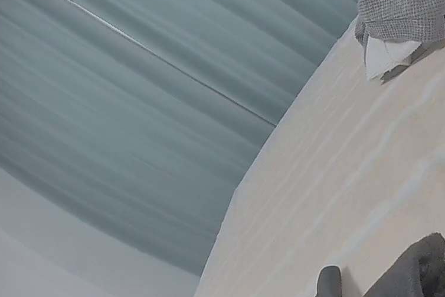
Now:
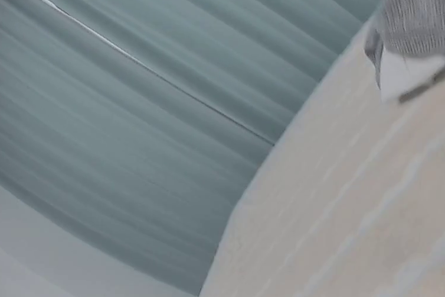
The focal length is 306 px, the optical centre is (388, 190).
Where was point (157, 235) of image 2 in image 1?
[161, 217]
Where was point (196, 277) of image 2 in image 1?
[199, 257]
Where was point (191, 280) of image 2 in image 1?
[194, 261]
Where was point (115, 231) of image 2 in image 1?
[120, 214]
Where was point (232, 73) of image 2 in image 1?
[234, 57]
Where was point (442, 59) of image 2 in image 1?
[415, 42]
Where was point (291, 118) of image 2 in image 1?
[291, 100]
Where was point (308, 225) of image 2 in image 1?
[302, 191]
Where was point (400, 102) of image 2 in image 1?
[382, 80]
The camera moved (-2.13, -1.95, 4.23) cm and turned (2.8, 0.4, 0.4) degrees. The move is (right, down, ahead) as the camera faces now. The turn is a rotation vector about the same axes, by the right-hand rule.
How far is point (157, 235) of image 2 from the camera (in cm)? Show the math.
Same point in image 1: (161, 217)
Lens distortion: too large to triangulate
Depth ≈ 191.9 cm
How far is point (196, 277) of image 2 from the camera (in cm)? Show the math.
Same point in image 1: (199, 257)
Lens distortion: too large to triangulate
Depth ≈ 223.4 cm
